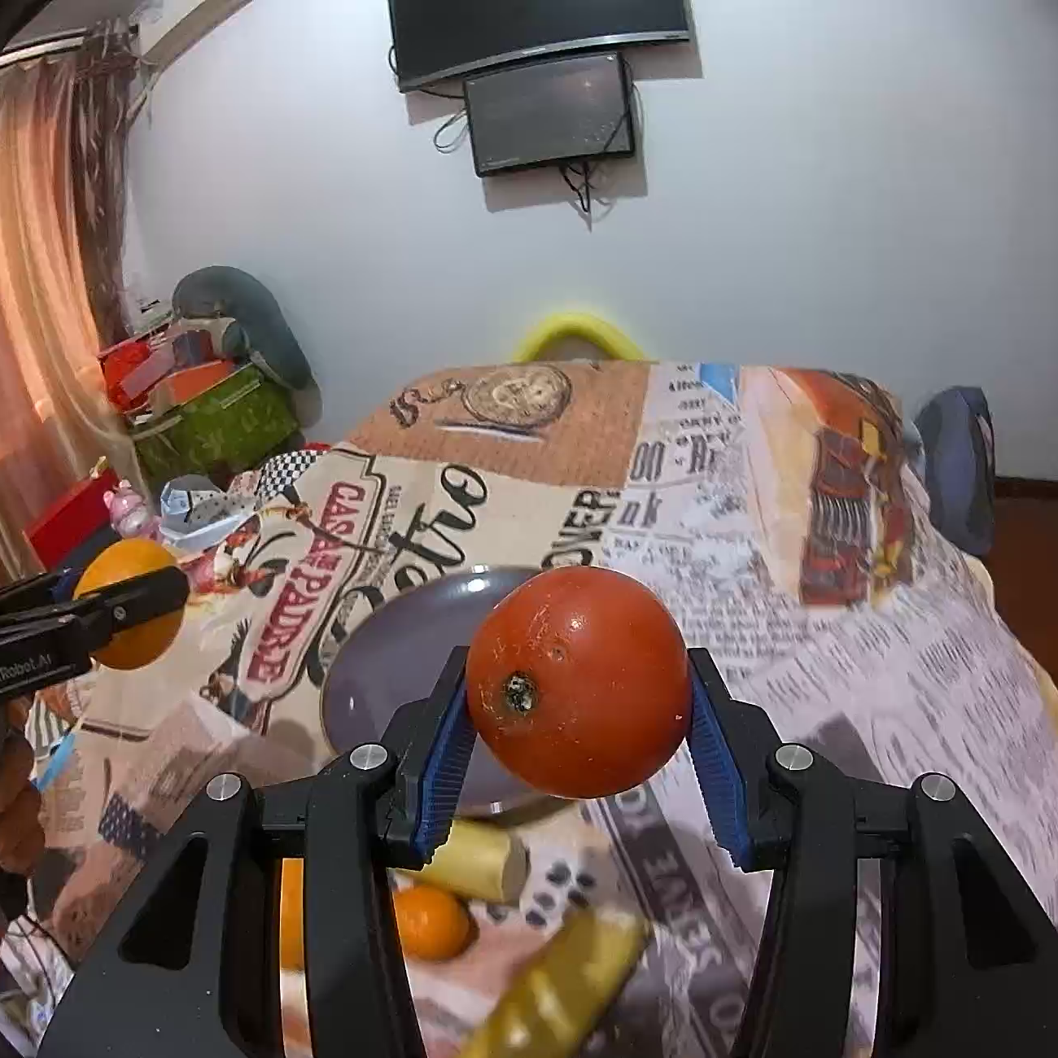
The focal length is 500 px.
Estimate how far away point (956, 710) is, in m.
0.220
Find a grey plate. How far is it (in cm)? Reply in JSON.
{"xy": [389, 662], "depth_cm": 30.6}
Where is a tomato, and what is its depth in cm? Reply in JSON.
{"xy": [579, 670], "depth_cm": 8.8}
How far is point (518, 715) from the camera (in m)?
0.088
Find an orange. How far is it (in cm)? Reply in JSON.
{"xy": [435, 927], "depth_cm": 15.7}
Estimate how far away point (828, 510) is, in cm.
37.5
